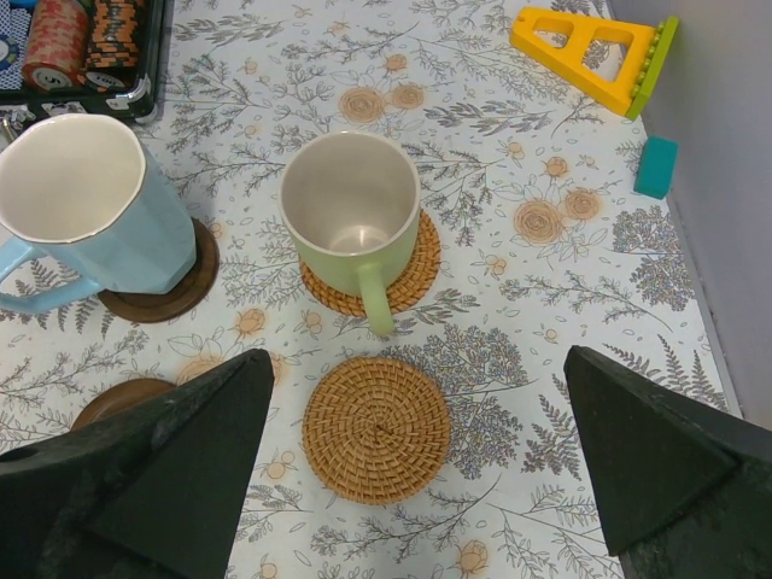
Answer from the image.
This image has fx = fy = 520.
jaw tips to the light blue mug at (83,198) forward along the gripper's axis: 0.162 m
side offset from the gripper to the light blue mug at (83,198): 0.202 m to the left
remaining stroke from the jaw tips to the dark brown coaster at (144,308): 0.150 m
the woven coaster at (375,421) forward distance from tips along the gripper's pointing direction: 0.079 m
